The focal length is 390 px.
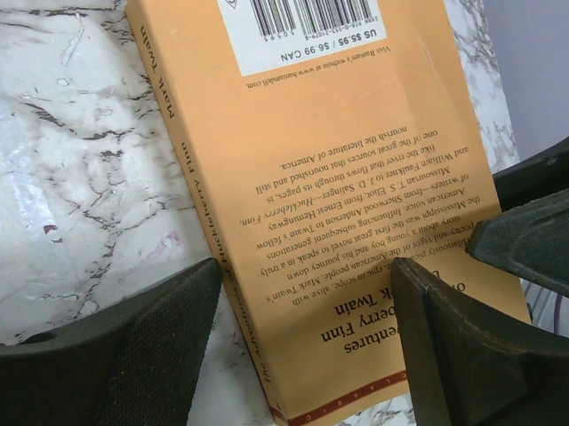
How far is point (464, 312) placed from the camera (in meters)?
0.09

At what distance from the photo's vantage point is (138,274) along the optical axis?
0.446ft

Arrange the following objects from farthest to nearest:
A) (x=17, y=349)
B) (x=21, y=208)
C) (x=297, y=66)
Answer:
(x=297, y=66)
(x=21, y=208)
(x=17, y=349)

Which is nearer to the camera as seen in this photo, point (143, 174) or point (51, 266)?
point (51, 266)

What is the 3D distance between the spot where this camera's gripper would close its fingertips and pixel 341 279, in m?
0.02

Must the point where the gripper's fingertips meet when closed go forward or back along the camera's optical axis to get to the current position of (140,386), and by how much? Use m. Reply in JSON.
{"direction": "back", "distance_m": 0.062}

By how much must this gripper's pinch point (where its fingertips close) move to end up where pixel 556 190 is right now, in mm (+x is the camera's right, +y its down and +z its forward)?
(109, -30, 5)

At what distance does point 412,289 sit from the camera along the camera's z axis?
0.12 m

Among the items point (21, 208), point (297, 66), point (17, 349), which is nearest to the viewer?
point (17, 349)

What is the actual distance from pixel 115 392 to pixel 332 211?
89 millimetres

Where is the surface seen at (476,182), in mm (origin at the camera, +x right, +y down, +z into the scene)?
(78, -12, 149)

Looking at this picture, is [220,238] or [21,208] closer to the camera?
[21,208]

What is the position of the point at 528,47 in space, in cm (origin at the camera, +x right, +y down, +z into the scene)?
(34.8, -23.7, 51.6)

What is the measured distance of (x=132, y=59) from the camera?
0.15 meters

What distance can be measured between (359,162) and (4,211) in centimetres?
11.1

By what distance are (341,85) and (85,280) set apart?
0.357 ft

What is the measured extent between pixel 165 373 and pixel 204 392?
0.05m

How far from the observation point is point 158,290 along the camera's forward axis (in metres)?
0.11

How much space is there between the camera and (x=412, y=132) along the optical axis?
146 mm

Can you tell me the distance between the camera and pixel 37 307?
11.5 cm

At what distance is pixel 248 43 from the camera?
138 mm

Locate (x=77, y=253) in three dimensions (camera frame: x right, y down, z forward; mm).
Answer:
(-63, 13, 124)

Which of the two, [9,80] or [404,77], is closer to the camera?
[9,80]

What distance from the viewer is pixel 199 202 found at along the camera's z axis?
146mm

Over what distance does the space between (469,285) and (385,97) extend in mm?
82

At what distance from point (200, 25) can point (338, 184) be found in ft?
0.24

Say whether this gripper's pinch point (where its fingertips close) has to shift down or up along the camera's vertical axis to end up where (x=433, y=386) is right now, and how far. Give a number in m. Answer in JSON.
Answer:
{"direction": "down", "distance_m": 0.025}
